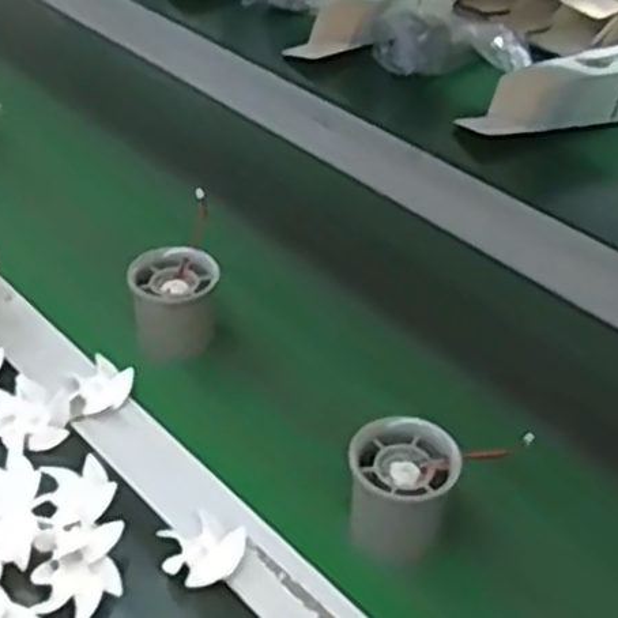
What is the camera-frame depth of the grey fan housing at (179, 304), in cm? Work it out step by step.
Edges: (173, 246), (173, 362)
Actual size across the line of sight ≈ 7.7 cm
Size in pixels = 362 - 246 = 116 px
Focal length ≈ 920 px
Distance from the camera = focal length × actual size / size in pixels = 920 × 7.7 / 116 = 61.1 cm
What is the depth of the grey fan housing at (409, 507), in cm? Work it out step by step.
Edges: (402, 416), (402, 564)
Actual size across the line of sight ≈ 7.9 cm
Size in pixels = 564 - 416 = 148 px
Distance from the camera = focal length × actual size / size in pixels = 920 × 7.9 / 148 = 49.1 cm
